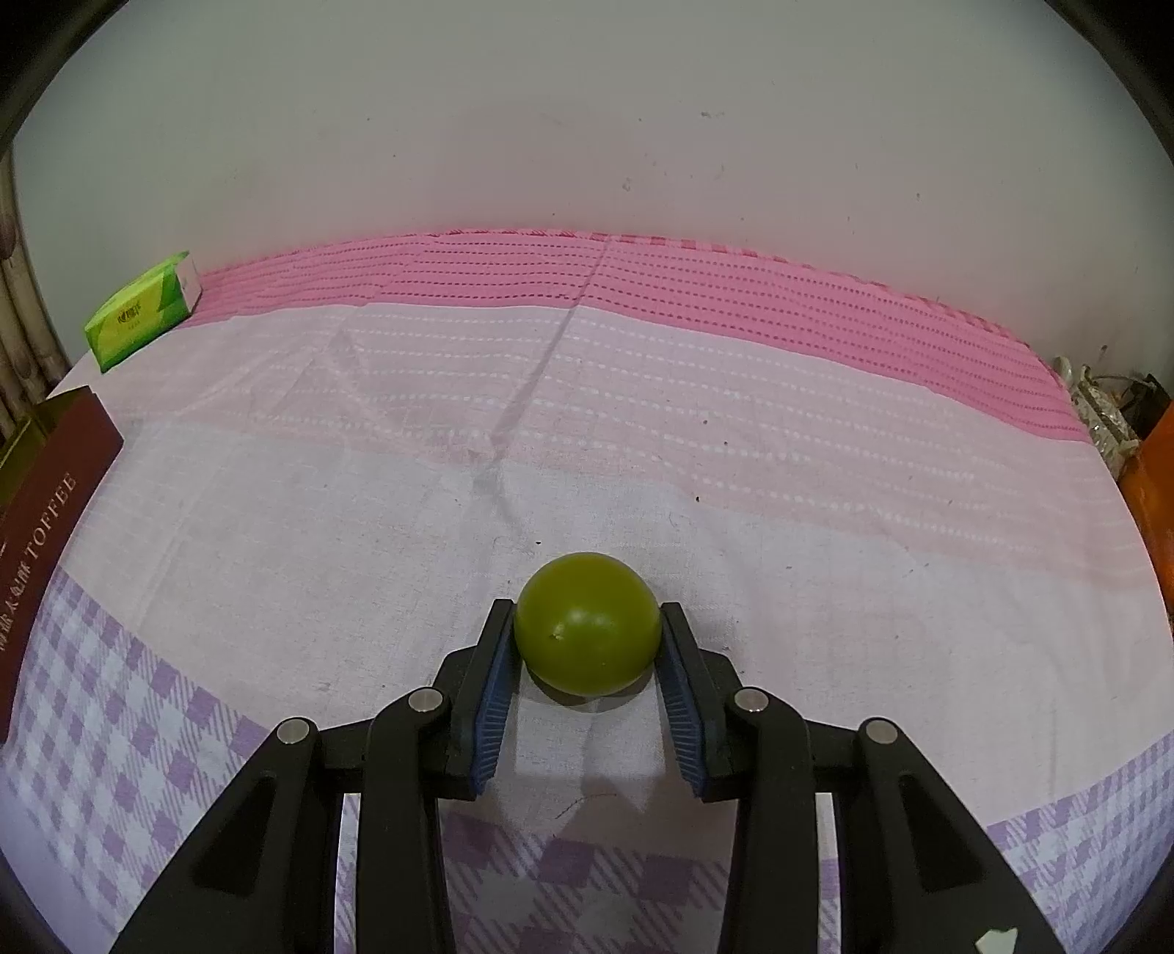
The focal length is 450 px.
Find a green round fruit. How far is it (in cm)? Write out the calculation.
Position in the image: (585, 617)
Endpoints: (513, 624), (660, 624)
Span in the image = 660 − 513 = 147 px
True span ≈ 3.6 cm
Depth = focal length × true span / span in the image = 450 × 3.6 / 147 = 11.0 cm
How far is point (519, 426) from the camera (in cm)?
18.1
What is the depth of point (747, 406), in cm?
19.5
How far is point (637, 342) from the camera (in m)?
0.23
